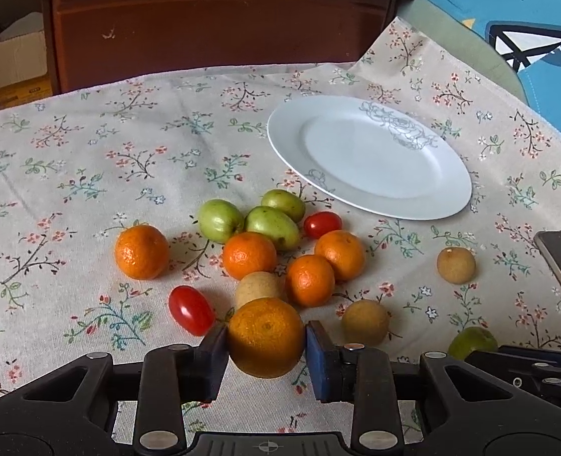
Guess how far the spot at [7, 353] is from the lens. Around 15.9 cm.
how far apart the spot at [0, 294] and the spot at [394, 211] Around 28.5 cm.
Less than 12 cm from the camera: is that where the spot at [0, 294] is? No.
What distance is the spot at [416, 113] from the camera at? Around 44.8 cm.
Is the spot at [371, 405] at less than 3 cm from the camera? No.
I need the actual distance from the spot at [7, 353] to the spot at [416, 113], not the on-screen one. Around 48.9 cm.
